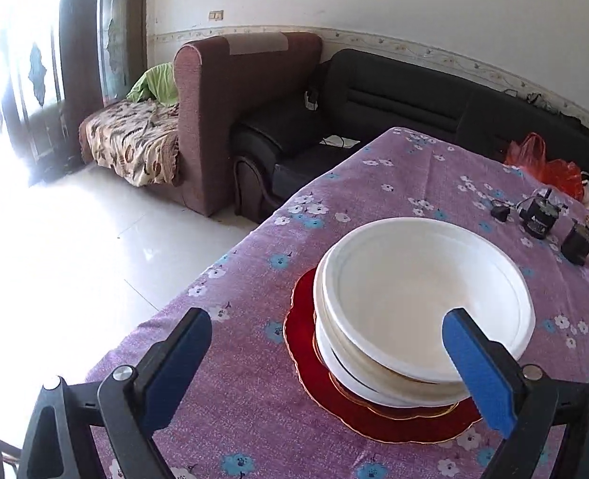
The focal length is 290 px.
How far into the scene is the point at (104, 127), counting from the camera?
Roughly 165.0 centimetres from the viewpoint.

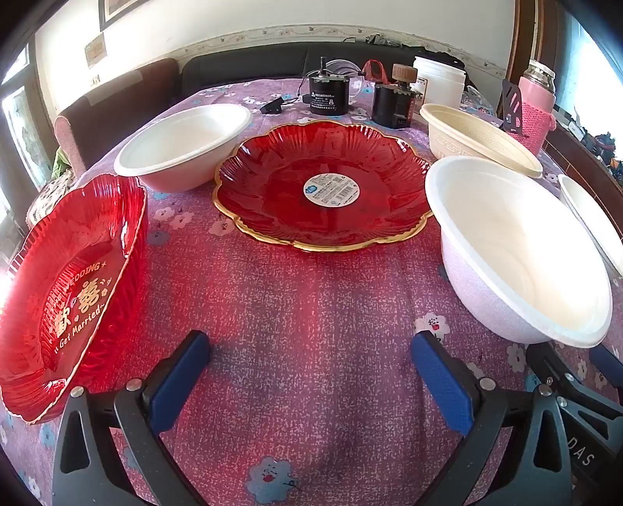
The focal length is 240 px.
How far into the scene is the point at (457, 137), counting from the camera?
Roughly 14.1 centimetres from the viewpoint.

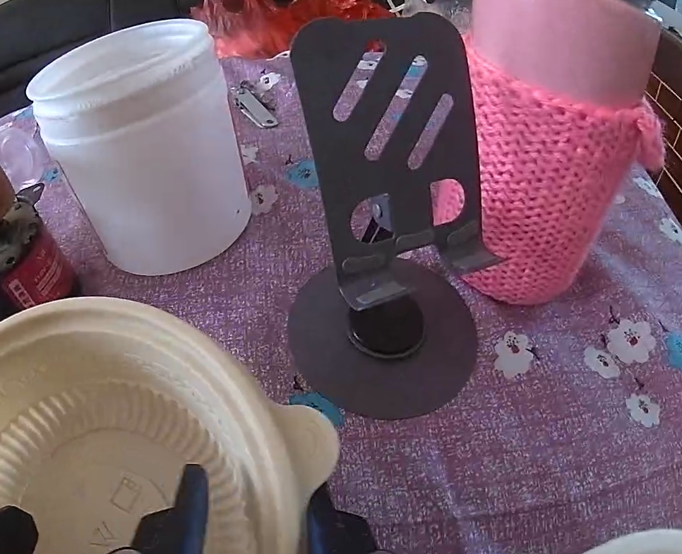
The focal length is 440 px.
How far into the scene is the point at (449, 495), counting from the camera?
Roughly 13.8 centimetres from the viewpoint.

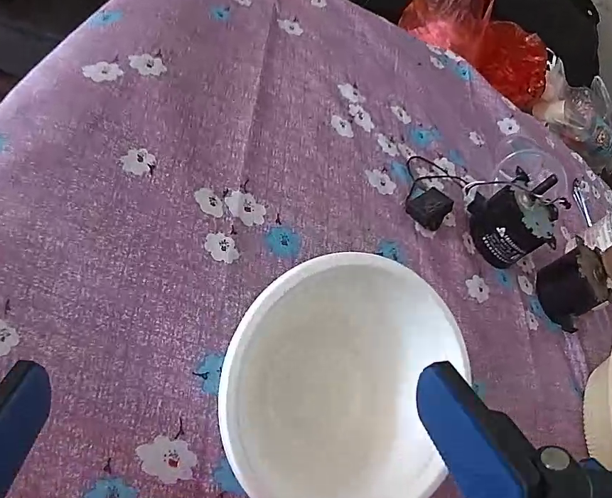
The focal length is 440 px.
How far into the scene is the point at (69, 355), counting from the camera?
Roughly 17.0 centimetres from the viewpoint.

